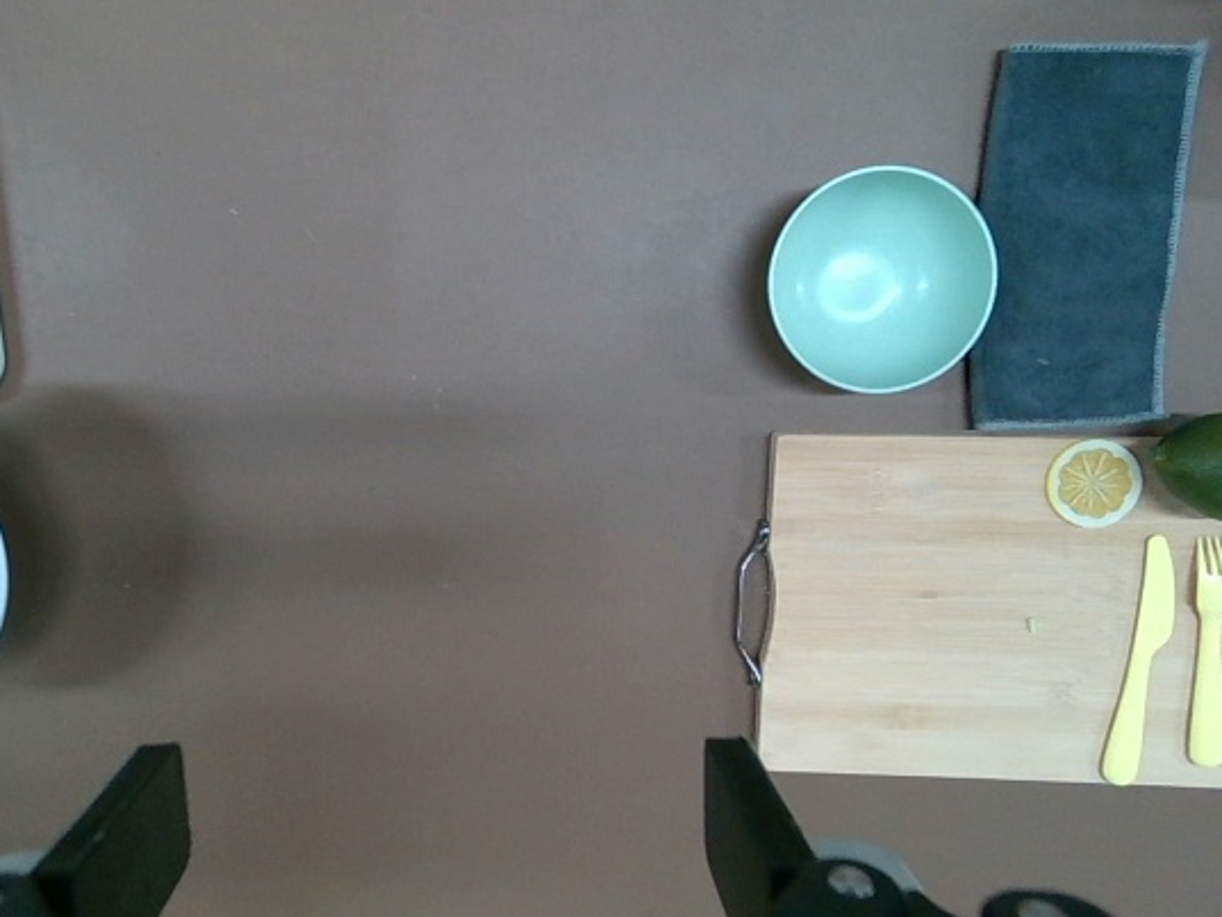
The range from the camera to the cutting board located at (952,633) is 587 mm.
The blue bowl located at (881,269) has a width of 131 mm.
Going straight from the cutting board located at (952,633) to the blue bowl located at (881,269) covers 248 mm.
